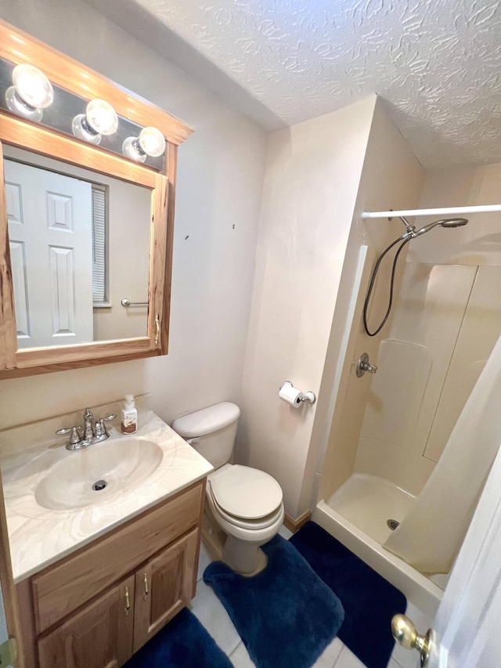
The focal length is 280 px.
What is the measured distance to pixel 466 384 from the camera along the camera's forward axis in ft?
5.78

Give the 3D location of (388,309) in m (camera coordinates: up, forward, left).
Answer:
(0.15, 1.69, -0.85)

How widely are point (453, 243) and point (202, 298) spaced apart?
166cm

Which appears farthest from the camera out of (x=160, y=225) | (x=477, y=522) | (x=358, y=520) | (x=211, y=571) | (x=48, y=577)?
(x=358, y=520)

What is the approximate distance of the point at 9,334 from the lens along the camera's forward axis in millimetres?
847

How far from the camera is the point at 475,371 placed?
1.73 m

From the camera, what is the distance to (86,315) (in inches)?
40.9

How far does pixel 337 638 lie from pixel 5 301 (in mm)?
1855

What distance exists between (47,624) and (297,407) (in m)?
1.22

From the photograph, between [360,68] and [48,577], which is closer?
[48,577]

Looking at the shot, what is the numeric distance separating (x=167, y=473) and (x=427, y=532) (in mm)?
1341

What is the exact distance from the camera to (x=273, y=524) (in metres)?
1.31

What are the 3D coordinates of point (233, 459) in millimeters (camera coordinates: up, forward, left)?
(-908, 1996, 122)

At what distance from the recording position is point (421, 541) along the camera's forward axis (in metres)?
1.41

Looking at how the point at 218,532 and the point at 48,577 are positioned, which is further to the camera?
the point at 218,532

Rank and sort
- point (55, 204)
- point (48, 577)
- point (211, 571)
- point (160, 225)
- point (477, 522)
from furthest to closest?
point (211, 571), point (160, 225), point (55, 204), point (48, 577), point (477, 522)

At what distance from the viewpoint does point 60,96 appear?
823 millimetres

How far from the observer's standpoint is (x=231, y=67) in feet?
3.62

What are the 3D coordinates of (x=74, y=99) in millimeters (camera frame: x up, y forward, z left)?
(718, 845, 539)

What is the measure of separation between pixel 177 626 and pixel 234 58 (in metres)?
2.33

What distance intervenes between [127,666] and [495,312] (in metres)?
2.45

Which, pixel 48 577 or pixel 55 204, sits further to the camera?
pixel 55 204

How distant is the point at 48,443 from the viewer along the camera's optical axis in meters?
1.08
